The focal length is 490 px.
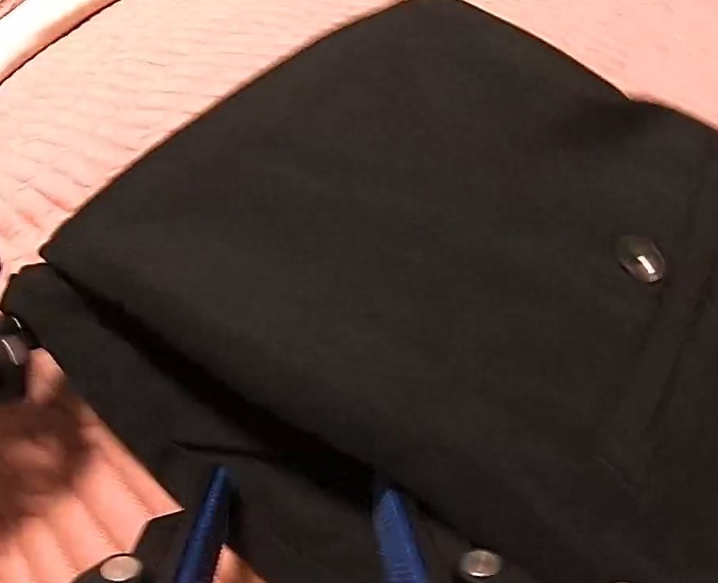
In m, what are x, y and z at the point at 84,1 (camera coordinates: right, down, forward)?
(-0.386, -0.453, 0.565)

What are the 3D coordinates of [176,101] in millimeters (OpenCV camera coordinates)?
(-138, -154, 352)

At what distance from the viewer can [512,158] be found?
0.197 metres

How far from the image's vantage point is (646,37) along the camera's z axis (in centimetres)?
32.8

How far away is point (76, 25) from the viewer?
0.565 metres

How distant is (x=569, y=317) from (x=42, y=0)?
834 millimetres

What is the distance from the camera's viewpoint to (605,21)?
345 mm

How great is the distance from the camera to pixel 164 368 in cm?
15.5

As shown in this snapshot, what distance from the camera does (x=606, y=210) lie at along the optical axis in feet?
0.597

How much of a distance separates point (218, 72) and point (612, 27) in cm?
33.4

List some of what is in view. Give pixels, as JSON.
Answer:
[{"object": "button", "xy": [642, 259]}]

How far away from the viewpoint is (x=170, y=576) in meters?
0.071

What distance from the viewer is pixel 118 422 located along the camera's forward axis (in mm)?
146
